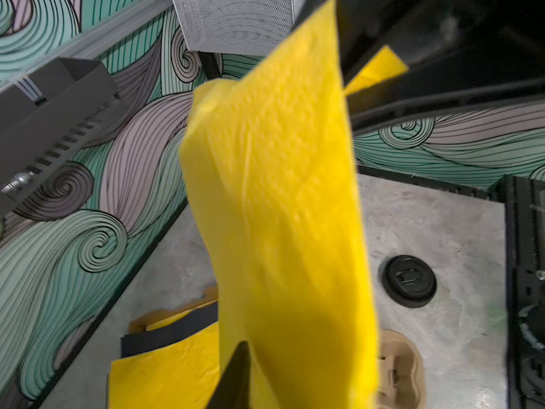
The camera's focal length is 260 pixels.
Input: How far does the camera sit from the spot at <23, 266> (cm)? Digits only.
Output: 45.8
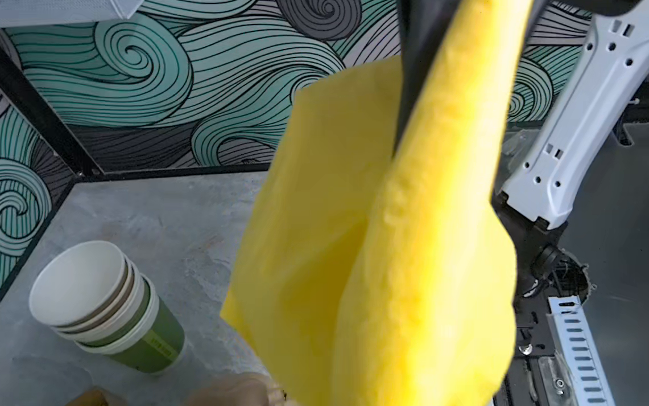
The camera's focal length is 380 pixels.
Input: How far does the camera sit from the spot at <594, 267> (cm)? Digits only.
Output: 47.4
